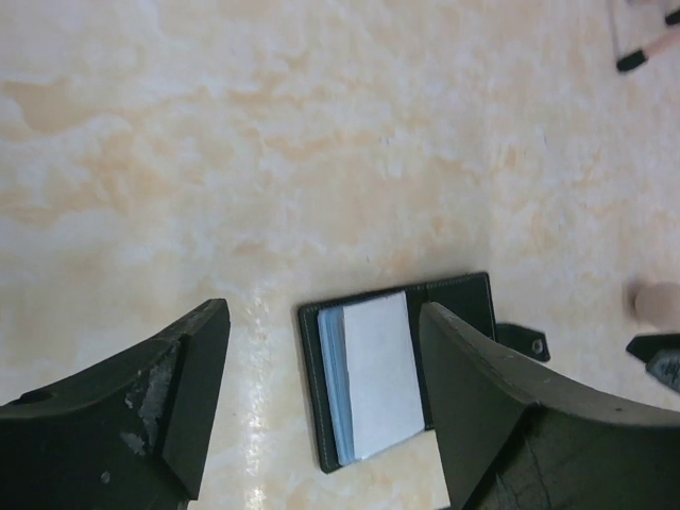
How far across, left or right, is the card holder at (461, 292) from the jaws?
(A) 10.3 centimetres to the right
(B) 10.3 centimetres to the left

A

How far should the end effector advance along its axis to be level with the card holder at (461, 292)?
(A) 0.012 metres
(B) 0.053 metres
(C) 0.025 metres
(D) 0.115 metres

D

